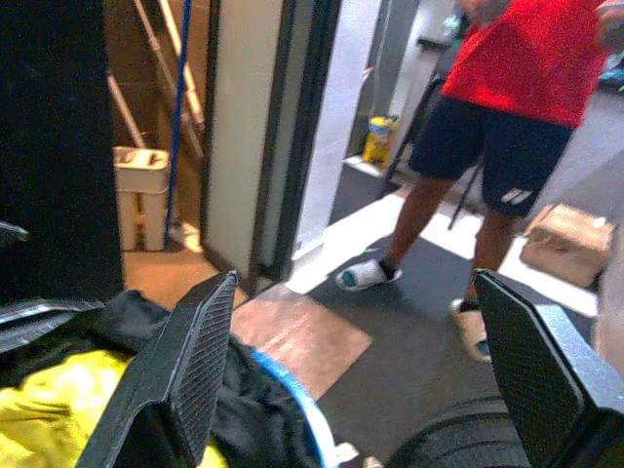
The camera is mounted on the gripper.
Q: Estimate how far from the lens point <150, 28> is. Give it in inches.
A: about 47.0in
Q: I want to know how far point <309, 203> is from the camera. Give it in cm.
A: about 124.6cm
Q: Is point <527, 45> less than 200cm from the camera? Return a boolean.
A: true
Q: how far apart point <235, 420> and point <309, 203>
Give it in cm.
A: about 98.9cm
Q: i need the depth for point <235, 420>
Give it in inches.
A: about 11.2in
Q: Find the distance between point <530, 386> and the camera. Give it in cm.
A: about 8.2cm
